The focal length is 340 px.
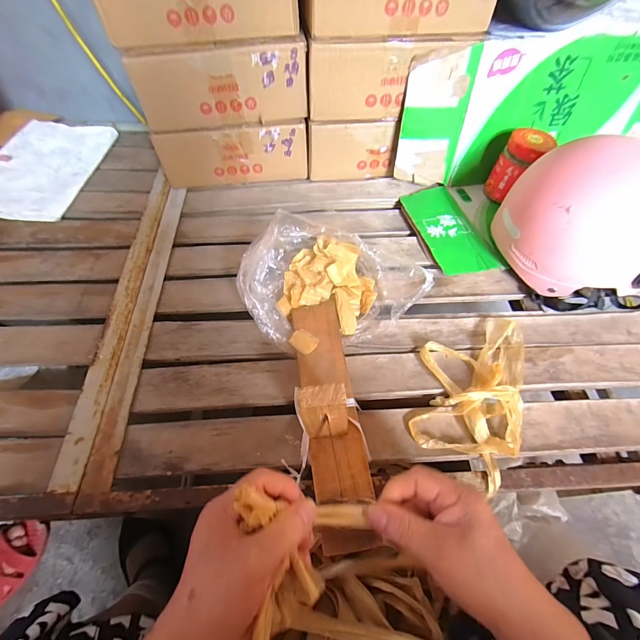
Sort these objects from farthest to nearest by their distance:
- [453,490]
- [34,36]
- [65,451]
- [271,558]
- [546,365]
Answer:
1. [34,36]
2. [546,365]
3. [65,451]
4. [453,490]
5. [271,558]

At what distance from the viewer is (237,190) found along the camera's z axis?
0.653 metres

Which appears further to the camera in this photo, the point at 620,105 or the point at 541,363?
the point at 620,105

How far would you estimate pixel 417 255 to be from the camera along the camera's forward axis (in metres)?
0.545

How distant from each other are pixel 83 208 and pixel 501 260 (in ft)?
2.400

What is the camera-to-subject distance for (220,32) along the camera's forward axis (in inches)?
18.51

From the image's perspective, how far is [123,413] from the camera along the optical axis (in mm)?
411

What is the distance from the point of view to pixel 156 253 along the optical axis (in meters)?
0.561

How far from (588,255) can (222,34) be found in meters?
0.581

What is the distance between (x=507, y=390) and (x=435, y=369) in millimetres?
83

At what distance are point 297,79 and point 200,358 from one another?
45.0cm

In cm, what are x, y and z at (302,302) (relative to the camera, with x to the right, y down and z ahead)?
(-2.4, -2.3, 45.8)

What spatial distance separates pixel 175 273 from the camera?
1.755 feet

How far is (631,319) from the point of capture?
47.7 cm

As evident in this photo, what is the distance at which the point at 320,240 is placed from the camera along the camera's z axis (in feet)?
1.651

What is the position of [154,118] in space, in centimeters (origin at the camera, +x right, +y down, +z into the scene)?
(-26.7, -32.7, 54.3)

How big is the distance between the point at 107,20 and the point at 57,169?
330mm

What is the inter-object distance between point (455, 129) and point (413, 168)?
0.086 m

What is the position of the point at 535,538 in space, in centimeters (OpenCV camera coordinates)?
(43.2, 43.9, 67.3)

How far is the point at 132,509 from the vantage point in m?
0.354

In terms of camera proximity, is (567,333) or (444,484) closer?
(444,484)

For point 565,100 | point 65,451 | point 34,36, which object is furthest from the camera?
point 34,36

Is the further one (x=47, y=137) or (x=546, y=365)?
(x=47, y=137)
